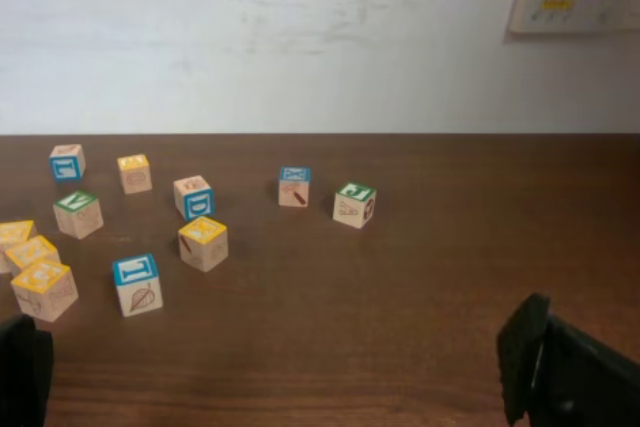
A horizontal line sweeps down the photo from the top edge. Which of the block near (44, 284) or the blue-edged cube near (67, 154) does it touch first?
=> The blue-edged cube.
Suppose the image is cut in two down the middle and only the right piece is saved. Is the block near (44, 284) in the saved piece?
=> No.
If this photo were printed across a two-page spread, which page would the blue-edged cube near (67, 154) be on, right or left?
=> Left.
A list sorted from nearest to farthest from the camera puts the block near (44, 284) before the blue-edged cube near (67, 154). Is that order correct or wrong?
=> Correct.
A helper must lay a rope straight from the camera to one object. Which requires the shortest rope, the block near (44, 284) or the blue-edged cube near (67, 154)?
=> The block.
